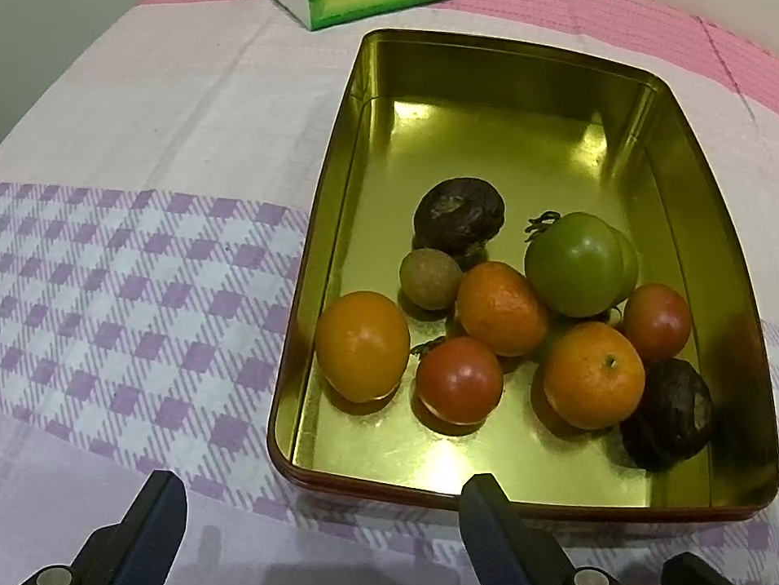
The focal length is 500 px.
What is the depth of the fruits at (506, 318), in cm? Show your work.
True size ≈ 3.7 cm
Endpoints: (467, 273), (533, 350)
Apparent size = sqrt((533 - 467)^2 + (350 - 273)^2) = 101 px
Depth = focal length * true size / apparent size = 500 * 3.7 / 101 = 18.3 cm
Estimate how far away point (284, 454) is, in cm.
15.1
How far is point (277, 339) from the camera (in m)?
0.207
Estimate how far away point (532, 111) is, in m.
0.253
